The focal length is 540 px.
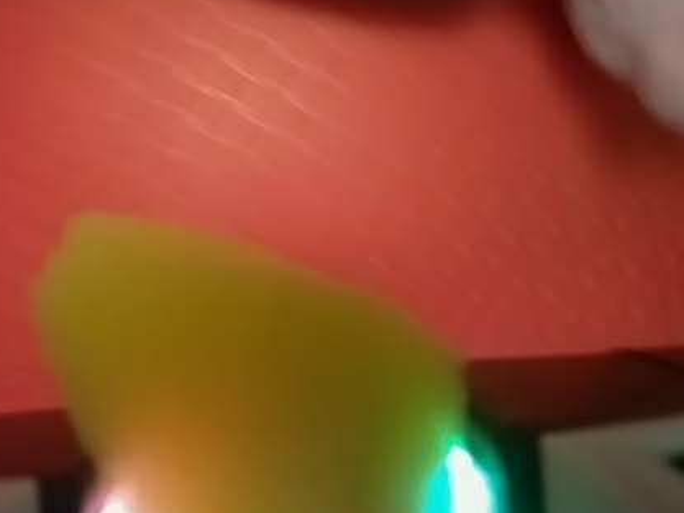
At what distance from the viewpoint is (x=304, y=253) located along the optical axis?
0.13 m

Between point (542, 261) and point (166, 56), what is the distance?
106 millimetres

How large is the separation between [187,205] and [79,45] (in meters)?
0.05

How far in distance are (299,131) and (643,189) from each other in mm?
90

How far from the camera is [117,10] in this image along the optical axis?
12.2 cm

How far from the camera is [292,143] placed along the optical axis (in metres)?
0.13

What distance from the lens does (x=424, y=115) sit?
0.439 ft

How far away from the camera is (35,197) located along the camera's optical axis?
123mm

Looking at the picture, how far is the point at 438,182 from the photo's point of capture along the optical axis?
0.446 ft

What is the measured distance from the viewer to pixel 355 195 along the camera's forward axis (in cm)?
13.4

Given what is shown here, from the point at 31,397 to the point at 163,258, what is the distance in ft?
0.16

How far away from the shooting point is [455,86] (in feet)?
0.44

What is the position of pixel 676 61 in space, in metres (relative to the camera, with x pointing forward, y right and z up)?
(0.109, 0.068, 0.039)

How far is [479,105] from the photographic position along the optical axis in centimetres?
13.6

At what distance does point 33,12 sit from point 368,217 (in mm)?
95

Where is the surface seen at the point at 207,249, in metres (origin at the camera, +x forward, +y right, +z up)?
(0.130, -0.032, 0.002)

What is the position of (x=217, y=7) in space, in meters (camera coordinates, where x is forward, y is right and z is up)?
(0.125, -0.029, 0.059)
